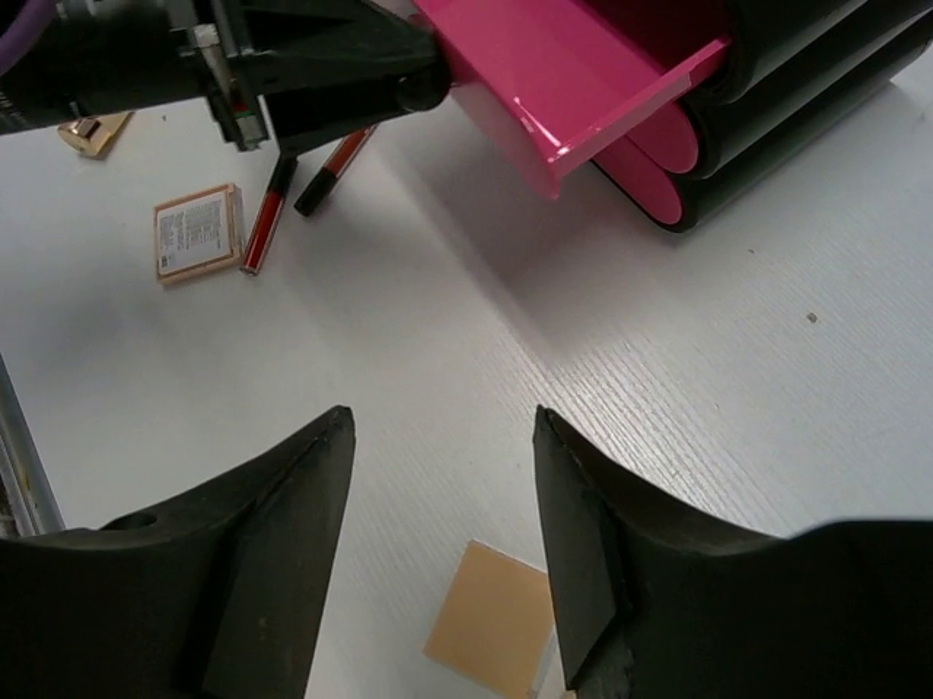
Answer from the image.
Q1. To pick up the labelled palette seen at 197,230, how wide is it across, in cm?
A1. 7.4

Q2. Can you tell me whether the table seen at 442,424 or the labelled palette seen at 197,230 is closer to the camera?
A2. table

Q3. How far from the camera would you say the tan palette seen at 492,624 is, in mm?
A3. 325

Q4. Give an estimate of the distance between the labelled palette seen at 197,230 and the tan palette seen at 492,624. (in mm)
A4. 354

